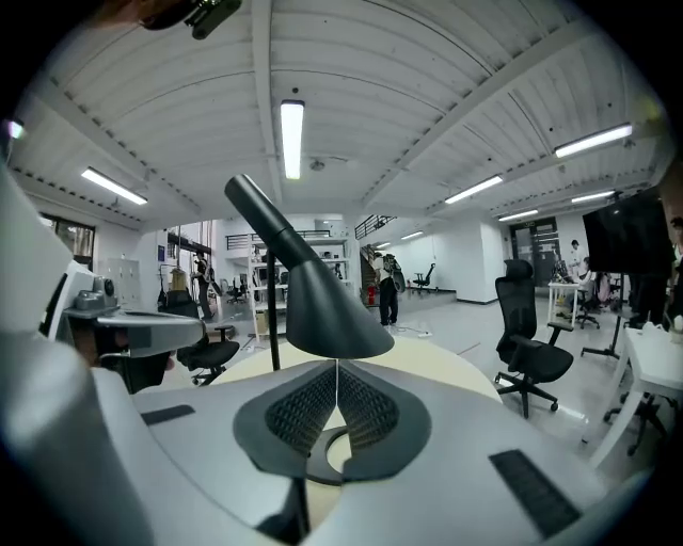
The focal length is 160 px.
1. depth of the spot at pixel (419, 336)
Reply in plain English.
Depth: 2.50 meters.
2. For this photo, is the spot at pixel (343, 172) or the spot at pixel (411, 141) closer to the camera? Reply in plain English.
Pretty sure it's the spot at pixel (411, 141).
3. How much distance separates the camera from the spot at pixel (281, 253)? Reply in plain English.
Close to 0.21 meters.
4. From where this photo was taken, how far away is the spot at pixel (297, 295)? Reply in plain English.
It's roughly 0.20 meters from the lens.
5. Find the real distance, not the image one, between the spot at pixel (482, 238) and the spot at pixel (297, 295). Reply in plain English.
That's roughly 5.32 meters.
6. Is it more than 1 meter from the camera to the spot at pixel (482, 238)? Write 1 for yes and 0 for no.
1
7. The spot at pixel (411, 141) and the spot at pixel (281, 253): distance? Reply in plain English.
Best guess: 2.68 meters.
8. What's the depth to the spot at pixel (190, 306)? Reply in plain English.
About 1.47 meters from the camera.
